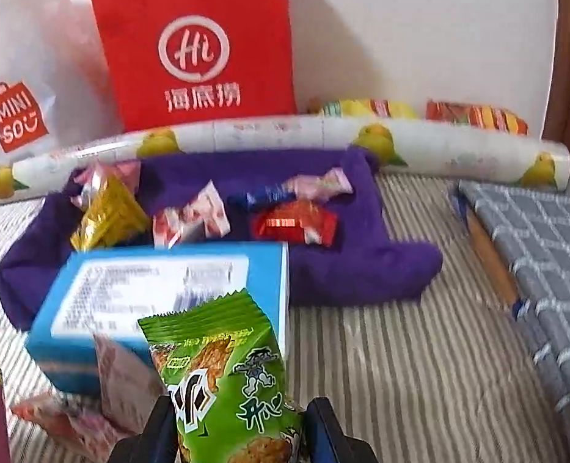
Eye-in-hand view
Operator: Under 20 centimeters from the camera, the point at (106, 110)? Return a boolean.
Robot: false
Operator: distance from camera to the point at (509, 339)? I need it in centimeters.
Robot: ~25 centimeters
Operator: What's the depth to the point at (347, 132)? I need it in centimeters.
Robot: ~42 centimeters
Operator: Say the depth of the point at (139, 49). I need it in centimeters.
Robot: ~40 centimeters
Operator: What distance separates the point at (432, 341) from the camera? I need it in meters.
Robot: ~0.25 meters
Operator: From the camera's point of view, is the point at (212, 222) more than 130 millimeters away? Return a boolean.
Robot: true
